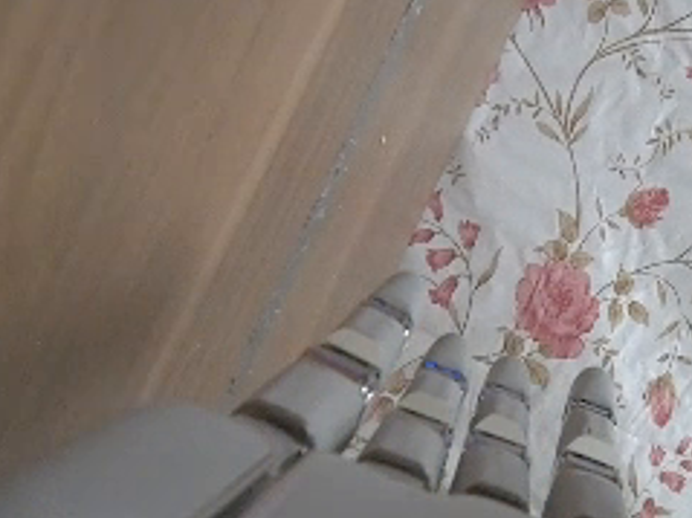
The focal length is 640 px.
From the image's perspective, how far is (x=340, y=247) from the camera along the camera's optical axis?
397mm

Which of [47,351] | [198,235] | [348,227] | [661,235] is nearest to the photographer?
[47,351]

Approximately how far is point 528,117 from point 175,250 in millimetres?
419

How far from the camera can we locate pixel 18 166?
162 mm

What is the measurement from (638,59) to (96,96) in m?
0.515

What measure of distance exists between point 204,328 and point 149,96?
0.360ft

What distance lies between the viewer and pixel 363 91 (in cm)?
31.4

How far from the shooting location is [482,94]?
575mm

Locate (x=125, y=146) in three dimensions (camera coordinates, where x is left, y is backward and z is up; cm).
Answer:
(4.9, -18.9, 2.4)

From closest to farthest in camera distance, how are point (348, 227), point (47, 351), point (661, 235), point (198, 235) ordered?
point (47, 351)
point (198, 235)
point (348, 227)
point (661, 235)

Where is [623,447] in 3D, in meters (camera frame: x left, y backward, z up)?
(-0.251, -0.537, -0.158)

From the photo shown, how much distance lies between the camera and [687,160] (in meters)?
0.544

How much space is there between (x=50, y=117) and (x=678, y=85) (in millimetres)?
539

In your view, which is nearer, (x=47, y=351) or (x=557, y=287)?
(x=47, y=351)

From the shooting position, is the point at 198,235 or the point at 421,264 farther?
the point at 421,264

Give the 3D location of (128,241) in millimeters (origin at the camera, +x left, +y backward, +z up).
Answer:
(55, -209, 3)

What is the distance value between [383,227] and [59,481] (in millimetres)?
405

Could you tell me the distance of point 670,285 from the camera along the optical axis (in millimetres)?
544

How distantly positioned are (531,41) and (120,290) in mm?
466

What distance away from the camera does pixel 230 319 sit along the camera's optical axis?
299 mm

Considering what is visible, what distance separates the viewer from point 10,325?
18.1cm

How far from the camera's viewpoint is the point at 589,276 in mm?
557

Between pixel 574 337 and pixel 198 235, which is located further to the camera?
pixel 574 337
